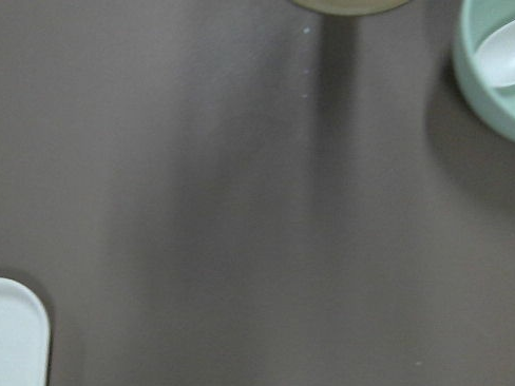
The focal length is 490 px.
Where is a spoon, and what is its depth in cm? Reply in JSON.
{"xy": [506, 57], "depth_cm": 30.4}
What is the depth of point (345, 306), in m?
0.30
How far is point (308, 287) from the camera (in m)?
0.31
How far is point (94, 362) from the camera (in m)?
0.31
